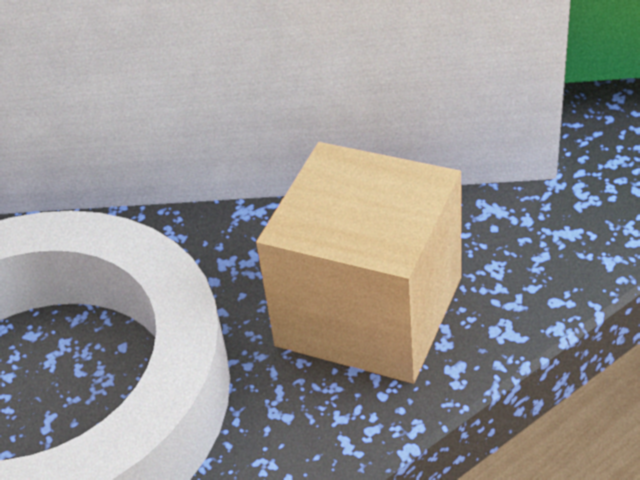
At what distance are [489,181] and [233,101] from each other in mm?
91

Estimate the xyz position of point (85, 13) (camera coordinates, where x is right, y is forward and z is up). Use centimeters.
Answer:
(-6.9, 34.6, 6.7)

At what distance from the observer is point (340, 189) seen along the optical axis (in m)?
0.331

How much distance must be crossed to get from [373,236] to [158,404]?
73 mm

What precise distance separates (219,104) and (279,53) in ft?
0.091

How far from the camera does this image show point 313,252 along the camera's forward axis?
0.314 meters

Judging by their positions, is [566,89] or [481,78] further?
[566,89]

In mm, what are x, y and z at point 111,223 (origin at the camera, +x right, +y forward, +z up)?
(-64, 359, 5)

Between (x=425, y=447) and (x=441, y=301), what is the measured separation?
0.152 feet

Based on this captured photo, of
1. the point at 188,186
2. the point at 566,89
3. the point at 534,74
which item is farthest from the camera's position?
the point at 566,89

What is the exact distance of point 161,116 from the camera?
0.373m

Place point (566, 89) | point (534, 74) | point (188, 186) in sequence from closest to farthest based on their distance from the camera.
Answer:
1. point (534, 74)
2. point (188, 186)
3. point (566, 89)

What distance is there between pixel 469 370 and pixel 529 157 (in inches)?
3.34

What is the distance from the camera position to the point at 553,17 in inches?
13.64

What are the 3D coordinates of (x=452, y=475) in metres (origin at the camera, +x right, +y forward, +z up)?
(0.039, 0.341, -0.069)

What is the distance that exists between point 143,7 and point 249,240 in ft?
0.276

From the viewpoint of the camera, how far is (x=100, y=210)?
400 mm

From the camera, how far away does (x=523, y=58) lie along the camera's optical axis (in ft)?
1.171

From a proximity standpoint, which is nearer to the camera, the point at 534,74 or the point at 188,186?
the point at 534,74

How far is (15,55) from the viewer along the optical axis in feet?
1.169

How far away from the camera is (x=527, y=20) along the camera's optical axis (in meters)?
0.347

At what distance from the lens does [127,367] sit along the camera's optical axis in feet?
1.146

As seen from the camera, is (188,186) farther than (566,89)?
No
